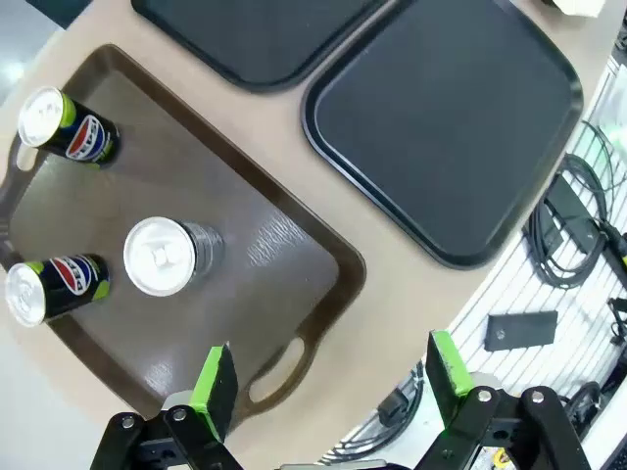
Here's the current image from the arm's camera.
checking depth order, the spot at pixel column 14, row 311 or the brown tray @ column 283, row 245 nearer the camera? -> the spot at pixel column 14, row 311
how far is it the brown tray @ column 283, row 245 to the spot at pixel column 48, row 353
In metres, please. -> 0.332 m
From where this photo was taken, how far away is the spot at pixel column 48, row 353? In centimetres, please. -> 33.9 cm
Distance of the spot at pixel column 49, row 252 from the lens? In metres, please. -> 0.332 m
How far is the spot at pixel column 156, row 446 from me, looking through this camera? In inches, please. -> 3.4 in
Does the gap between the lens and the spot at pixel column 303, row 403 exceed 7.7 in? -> yes
